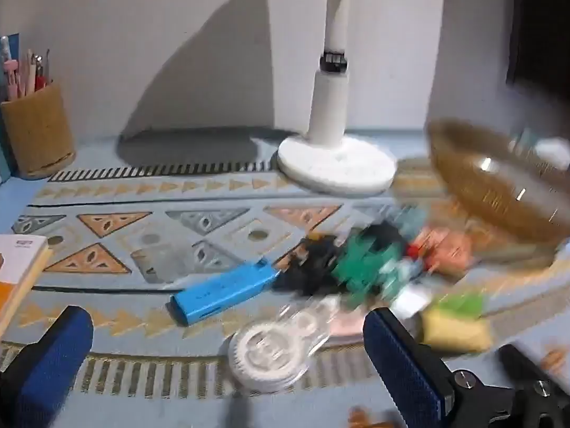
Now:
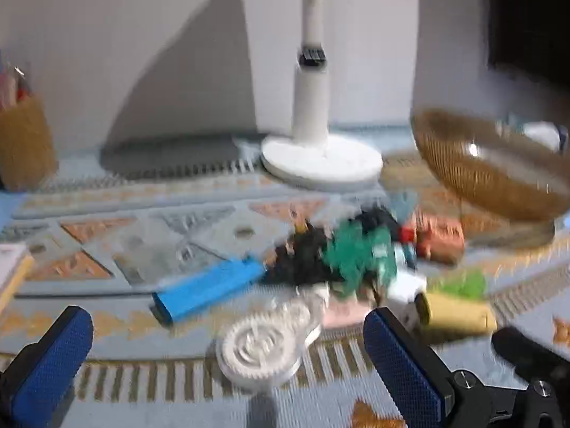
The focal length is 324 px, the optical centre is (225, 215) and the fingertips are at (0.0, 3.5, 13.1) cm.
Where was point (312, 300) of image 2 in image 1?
[320, 309]
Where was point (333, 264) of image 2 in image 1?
[341, 277]
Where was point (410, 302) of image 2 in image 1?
[411, 317]
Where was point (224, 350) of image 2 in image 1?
[235, 352]
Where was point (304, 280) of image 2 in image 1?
[313, 289]
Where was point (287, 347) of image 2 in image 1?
[295, 353]
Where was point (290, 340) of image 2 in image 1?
[297, 346]
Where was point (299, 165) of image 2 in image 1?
[314, 168]
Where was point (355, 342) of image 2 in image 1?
[357, 350]
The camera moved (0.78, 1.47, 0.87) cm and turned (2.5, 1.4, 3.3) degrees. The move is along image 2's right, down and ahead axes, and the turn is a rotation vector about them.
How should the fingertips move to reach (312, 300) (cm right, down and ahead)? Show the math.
In image 1: (320, 309)
Lens distortion: too large to triangulate
Depth ≈ 18.7 cm
Right of the camera ≈ 5.3 cm
Down from the camera ≈ 5.2 cm
Offset = (right, down, depth) − fingertips = (5.3, 5.2, 18.7) − (0.0, 3.5, 13.1) = (5.3, 1.7, 5.6) cm
Between the fingers? no
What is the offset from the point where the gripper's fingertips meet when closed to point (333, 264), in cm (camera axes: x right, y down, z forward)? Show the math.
In image 1: (341, 277)
Lens distortion: too large to triangulate
Depth ≈ 18.9 cm
Right of the camera ≈ 6.6 cm
Down from the camera ≈ 3.0 cm
Offset = (right, down, depth) − fingertips = (6.6, 3.0, 18.9) − (0.0, 3.5, 13.1) = (6.6, -0.5, 5.8) cm
Between the fingers? no
